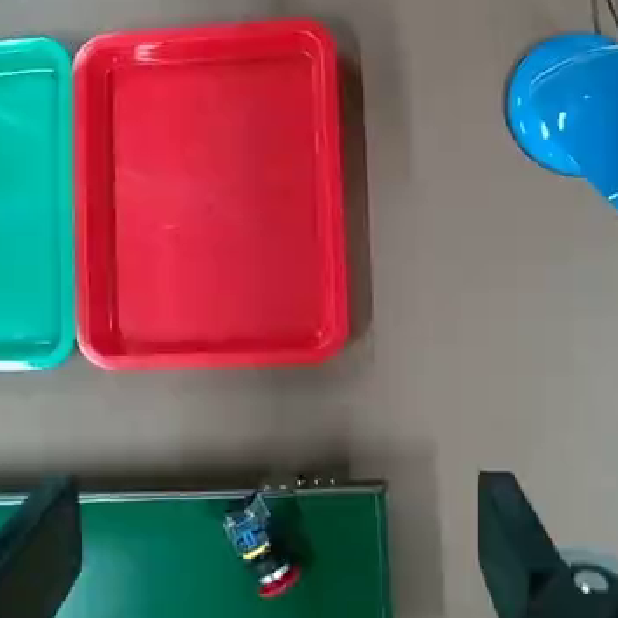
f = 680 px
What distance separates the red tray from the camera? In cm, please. ~68.0 cm
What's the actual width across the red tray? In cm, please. ~25.7 cm
